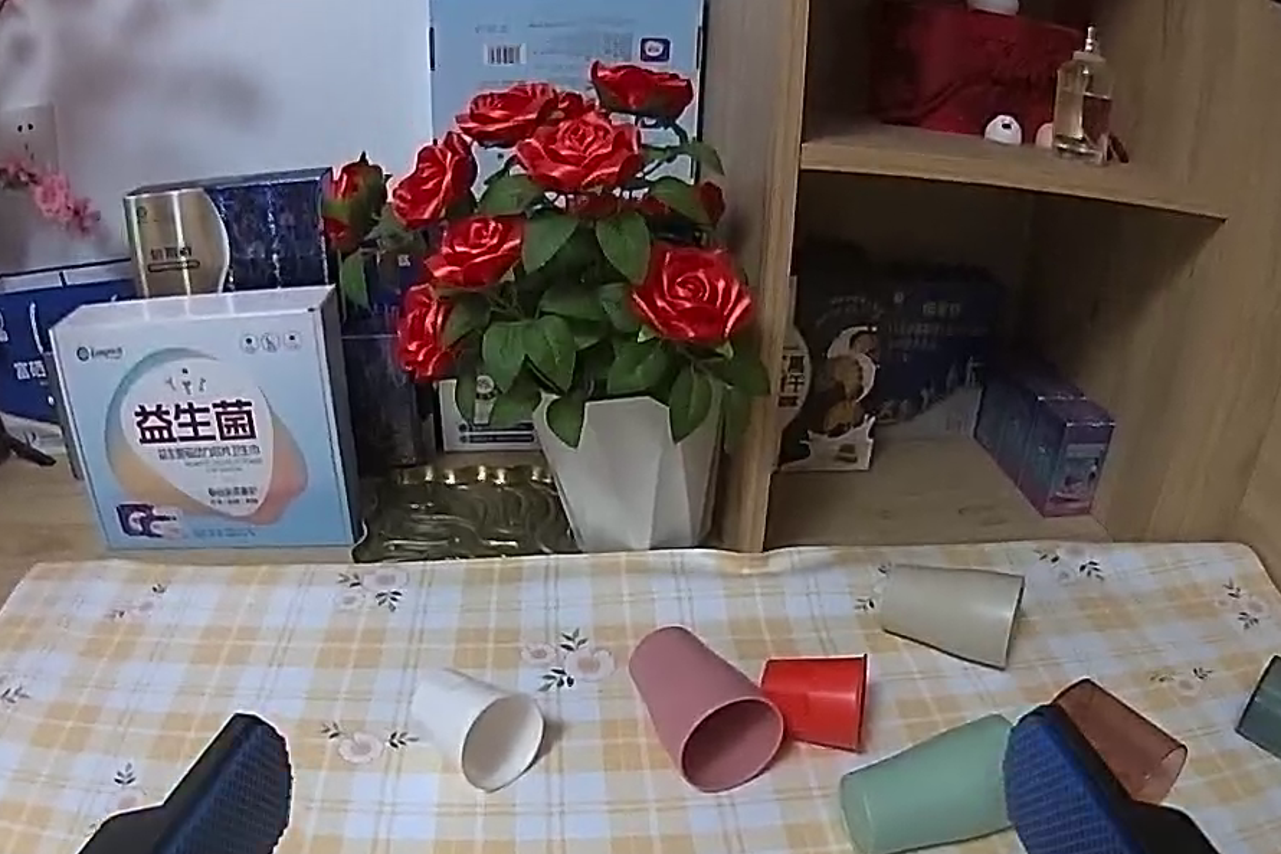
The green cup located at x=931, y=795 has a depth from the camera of 45.6 centimetres.
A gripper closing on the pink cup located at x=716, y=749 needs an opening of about 6.3 centimetres.
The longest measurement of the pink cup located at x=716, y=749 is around 11.5 centimetres.
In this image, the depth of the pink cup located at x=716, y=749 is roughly 54.7 centimetres.
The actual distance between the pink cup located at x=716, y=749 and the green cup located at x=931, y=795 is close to 14.7 centimetres.
